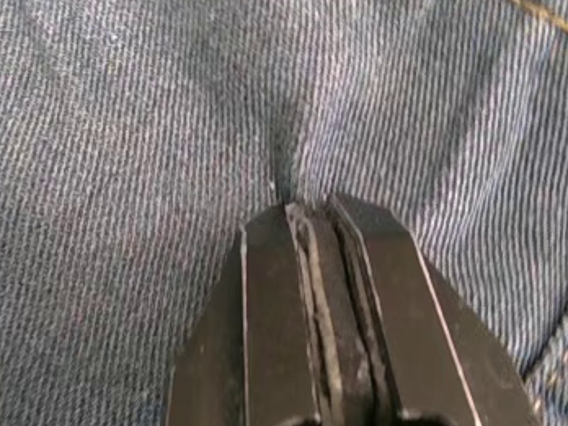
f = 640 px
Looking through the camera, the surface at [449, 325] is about 6.6 centimeters away.
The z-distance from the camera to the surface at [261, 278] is 6.9 centimeters.
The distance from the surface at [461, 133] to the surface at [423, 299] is 3.7 centimeters.
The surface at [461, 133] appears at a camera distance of 9.6 centimeters.
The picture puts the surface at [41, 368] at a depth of 8.7 centimeters.
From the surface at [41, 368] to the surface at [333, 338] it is 4.6 centimeters.
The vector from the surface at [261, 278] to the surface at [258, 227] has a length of 1.0 centimeters.
